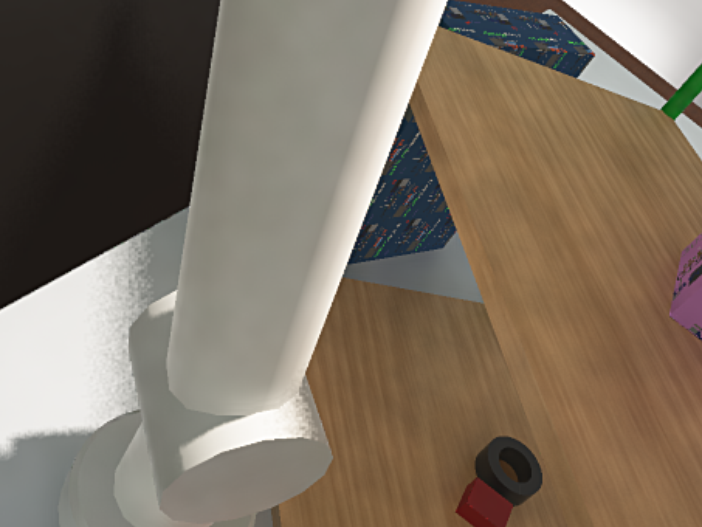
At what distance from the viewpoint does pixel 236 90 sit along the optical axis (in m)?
0.254

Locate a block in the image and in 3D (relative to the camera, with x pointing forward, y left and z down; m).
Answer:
(484, 509), at (0.607, -0.101, 0.186)

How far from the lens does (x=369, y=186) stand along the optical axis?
290mm

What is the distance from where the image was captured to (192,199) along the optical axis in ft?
1.034

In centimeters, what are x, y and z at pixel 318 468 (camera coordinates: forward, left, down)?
(42.3, 1.7, 10.8)

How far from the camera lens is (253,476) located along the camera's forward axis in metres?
0.403

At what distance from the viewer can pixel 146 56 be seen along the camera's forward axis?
3.133 feet

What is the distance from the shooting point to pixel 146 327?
425 millimetres

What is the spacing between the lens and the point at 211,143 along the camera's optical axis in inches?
10.96

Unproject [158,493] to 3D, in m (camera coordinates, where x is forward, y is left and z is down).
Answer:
(0.395, 0.093, 0.112)

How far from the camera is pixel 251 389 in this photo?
365 mm

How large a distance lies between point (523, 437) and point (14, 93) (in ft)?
1.935
